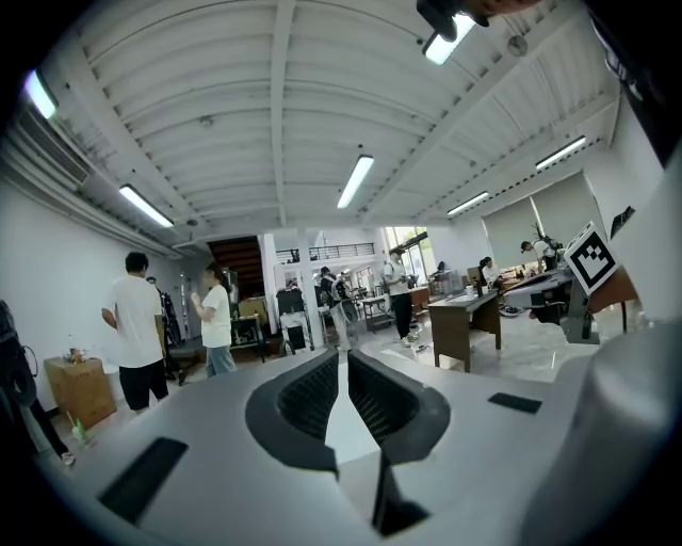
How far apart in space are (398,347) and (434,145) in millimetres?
2942

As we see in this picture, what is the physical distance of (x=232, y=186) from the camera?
192.5cm

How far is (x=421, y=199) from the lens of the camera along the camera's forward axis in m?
3.378

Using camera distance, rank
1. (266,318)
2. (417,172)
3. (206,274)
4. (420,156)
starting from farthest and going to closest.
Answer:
(266,318), (417,172), (420,156), (206,274)

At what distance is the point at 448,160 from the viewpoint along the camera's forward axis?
2.033 metres

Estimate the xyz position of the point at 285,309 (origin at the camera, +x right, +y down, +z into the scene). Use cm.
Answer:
(-121.3, 79.7, 316.0)

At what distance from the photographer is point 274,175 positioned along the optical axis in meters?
1.969

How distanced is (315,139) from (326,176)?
72.2cm

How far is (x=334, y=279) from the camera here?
281.5cm

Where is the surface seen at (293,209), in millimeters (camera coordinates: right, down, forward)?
(-1007, -1237, 3028)

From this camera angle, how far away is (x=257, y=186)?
2091mm

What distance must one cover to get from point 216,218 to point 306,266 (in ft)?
6.706

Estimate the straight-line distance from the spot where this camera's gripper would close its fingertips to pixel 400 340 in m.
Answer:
2.941

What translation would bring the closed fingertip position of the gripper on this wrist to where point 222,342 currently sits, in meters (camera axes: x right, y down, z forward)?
(-1.136, 0.612, 1.102)

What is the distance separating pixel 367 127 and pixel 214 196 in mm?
2403

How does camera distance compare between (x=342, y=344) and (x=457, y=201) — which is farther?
(x=457, y=201)

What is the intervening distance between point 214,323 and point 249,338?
6.603 feet

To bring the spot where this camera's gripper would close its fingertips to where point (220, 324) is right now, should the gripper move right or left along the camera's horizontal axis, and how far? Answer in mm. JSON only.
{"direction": "left", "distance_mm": 1149}

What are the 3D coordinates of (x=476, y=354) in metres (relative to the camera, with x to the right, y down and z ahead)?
(1.584, 0.996, 1.468)

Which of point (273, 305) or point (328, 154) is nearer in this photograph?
point (328, 154)

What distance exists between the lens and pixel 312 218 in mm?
3431

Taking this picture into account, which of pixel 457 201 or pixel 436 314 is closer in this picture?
pixel 436 314

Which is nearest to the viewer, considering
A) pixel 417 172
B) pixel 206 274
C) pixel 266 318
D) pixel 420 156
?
pixel 206 274

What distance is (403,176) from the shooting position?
7.192 feet

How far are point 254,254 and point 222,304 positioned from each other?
2751 millimetres

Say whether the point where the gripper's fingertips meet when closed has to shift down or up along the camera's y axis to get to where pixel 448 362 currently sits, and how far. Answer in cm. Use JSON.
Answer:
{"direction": "down", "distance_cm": 99.2}

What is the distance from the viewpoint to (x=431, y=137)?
1.526 meters
